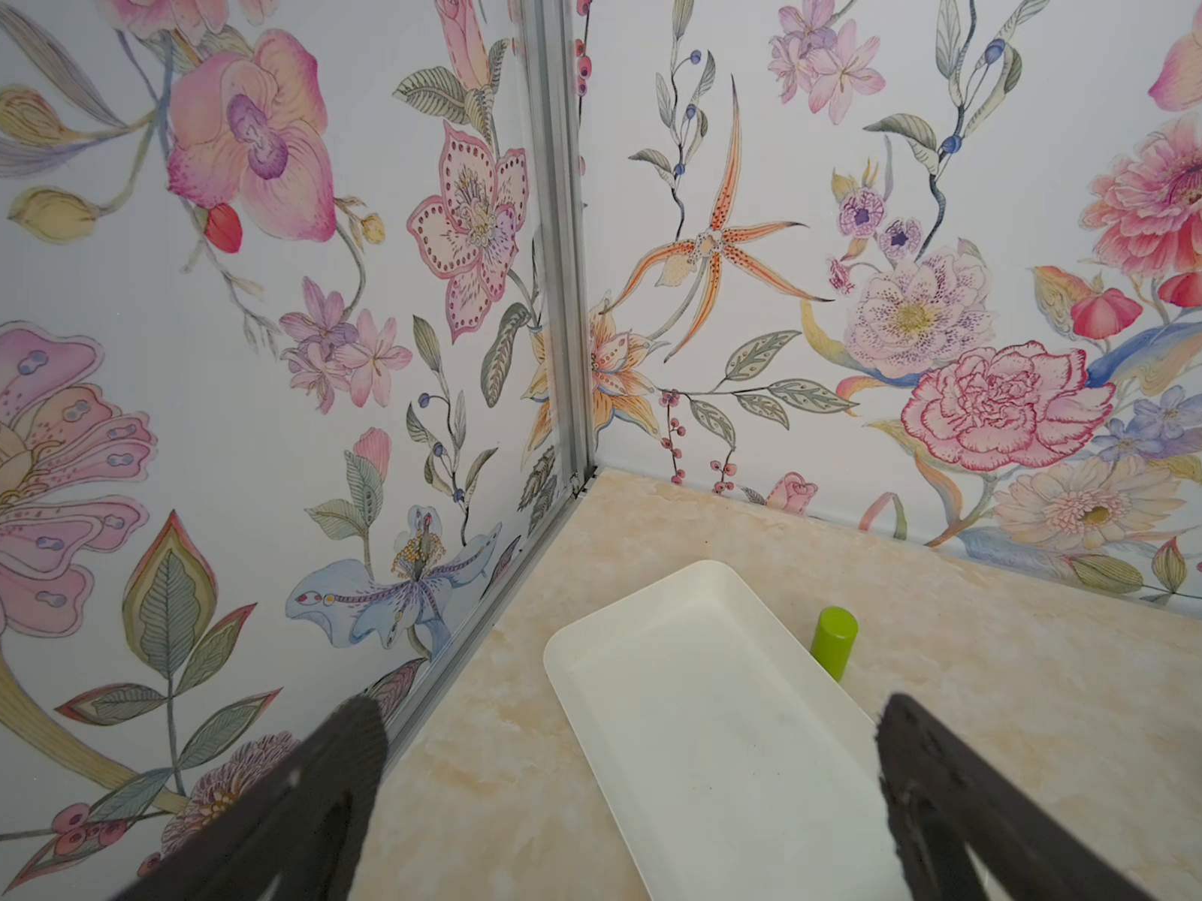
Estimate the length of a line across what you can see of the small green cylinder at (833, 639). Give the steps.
True span ≈ 4.8 cm
Edges: (823, 667), (844, 609)
Span in the image = √((844 − 823)² + (667 − 609)²) = 62 px
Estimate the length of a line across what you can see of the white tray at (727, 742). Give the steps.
True span ≈ 18.8 cm
Edges: (615, 818), (857, 705)
Span in the image = √((857 − 615)² + (818 − 705)²) = 267 px
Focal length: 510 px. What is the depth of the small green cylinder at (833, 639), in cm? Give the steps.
Depth = focal length × true span / span in the image = 510 × 4.8 / 62 = 39.5 cm
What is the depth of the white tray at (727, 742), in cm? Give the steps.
Depth = focal length × true span / span in the image = 510 × 18.8 / 267 = 35.9 cm
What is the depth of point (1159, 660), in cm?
44.0
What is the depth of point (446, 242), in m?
0.41
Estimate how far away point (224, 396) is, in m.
0.28
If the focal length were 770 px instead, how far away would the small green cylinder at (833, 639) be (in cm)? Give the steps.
Depth = focal length × true span / span in the image = 770 × 4.8 / 62 = 59.6 cm
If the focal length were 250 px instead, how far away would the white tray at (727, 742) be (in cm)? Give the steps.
Depth = focal length × true span / span in the image = 250 × 18.8 / 267 = 17.6 cm
